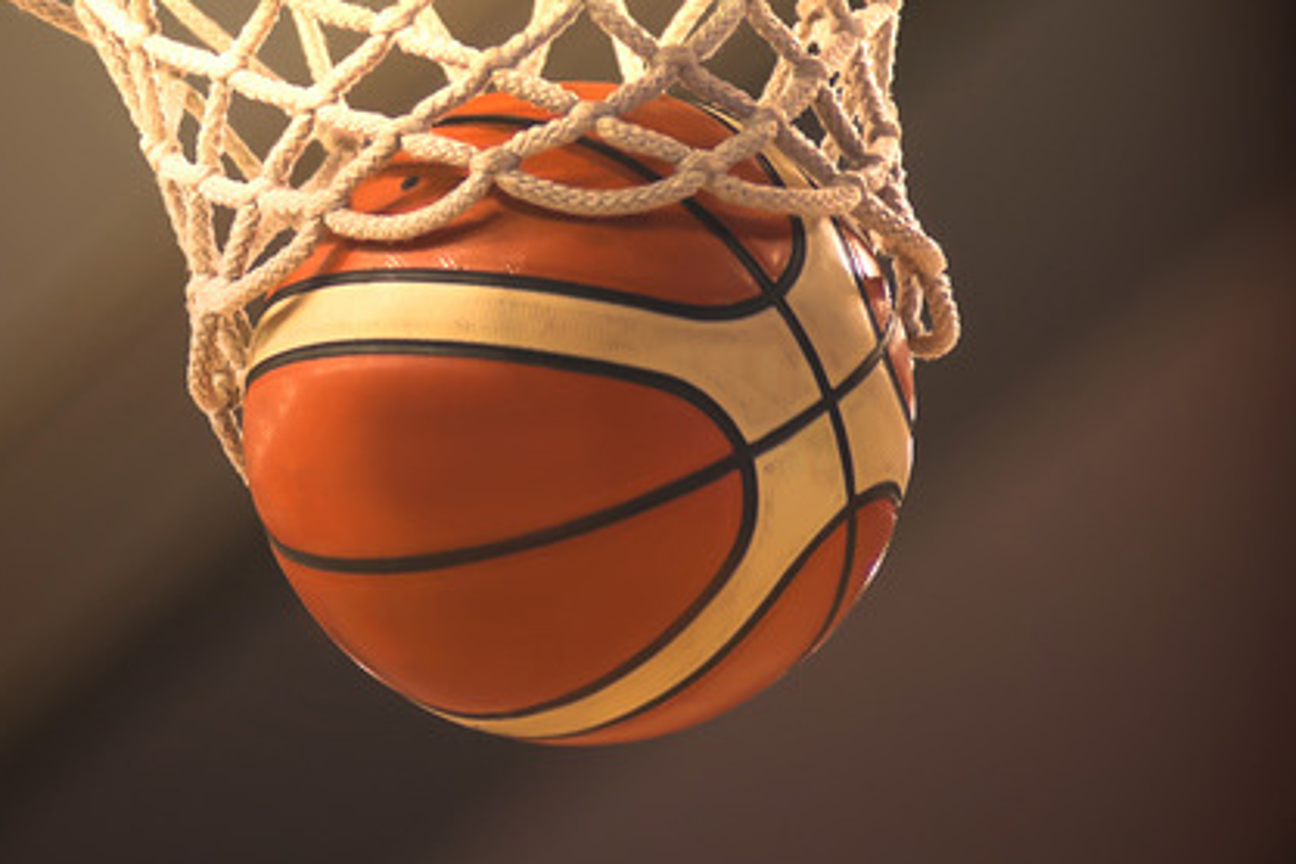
### Checking: how far is the orange basketball at (582, 442) from my camera right now? A rough figure will do. Say it as you would aloud.
eighty-two centimetres

### Taking 100 centimetres as the threshold, is point (455, 262) beyond it from the camera? True or false?
false

### How far is it from the orange basketball at (582, 442) over to point (498, 181)? A rough figure will do. Say it as you would aloud.
ten centimetres

